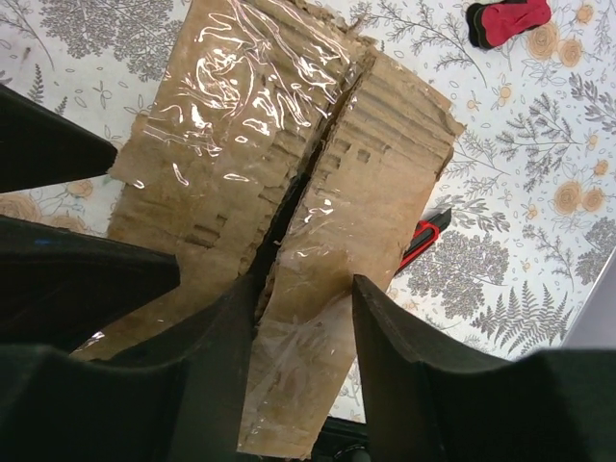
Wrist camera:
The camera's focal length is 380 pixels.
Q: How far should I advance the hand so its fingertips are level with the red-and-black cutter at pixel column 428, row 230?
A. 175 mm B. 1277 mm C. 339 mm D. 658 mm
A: A. 175 mm
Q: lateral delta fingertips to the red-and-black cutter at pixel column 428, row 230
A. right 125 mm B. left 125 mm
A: A. right 125 mm
